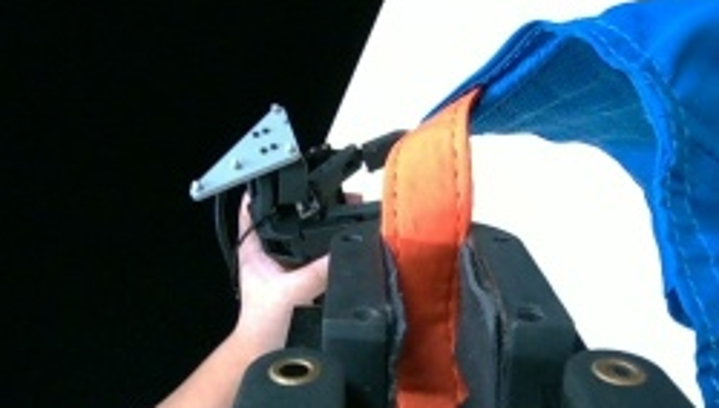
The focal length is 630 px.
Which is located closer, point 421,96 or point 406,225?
point 406,225

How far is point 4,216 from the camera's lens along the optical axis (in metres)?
1.096

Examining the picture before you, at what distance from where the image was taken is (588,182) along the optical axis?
396 mm

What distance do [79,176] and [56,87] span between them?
0.536 feet

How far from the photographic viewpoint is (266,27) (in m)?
1.266

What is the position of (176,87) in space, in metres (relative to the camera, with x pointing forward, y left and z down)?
(1.199, 0.345, -0.220)

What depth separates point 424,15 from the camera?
1.928ft

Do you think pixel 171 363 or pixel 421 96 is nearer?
pixel 421 96

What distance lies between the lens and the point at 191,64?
1.204 metres

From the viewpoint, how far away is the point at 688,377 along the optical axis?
1.031 ft

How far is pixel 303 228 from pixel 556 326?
0.352 m

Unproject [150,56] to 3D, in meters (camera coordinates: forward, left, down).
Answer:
(1.159, 0.381, -0.270)

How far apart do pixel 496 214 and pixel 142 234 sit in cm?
95.7

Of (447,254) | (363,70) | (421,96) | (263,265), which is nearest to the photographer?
(447,254)

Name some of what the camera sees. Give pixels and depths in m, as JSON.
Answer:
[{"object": "orange strap", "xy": [429, 262], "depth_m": 0.110}]

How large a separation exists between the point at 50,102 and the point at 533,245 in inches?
37.49

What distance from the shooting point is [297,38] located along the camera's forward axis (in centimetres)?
131.3

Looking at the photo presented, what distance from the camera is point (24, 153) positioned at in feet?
3.554
